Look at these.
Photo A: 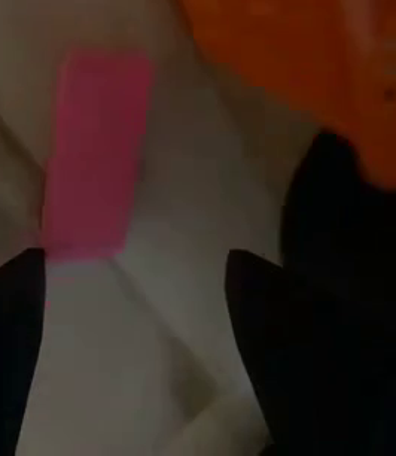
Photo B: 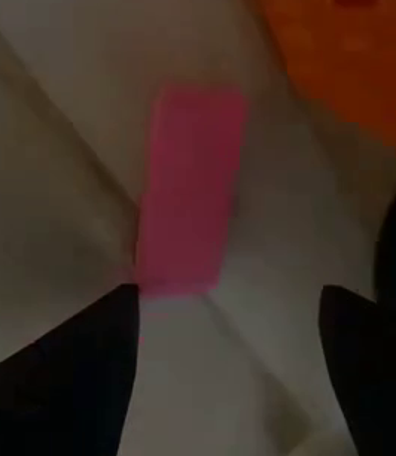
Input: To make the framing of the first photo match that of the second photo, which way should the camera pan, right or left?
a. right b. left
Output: b. left
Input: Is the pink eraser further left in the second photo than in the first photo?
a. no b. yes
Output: a. no
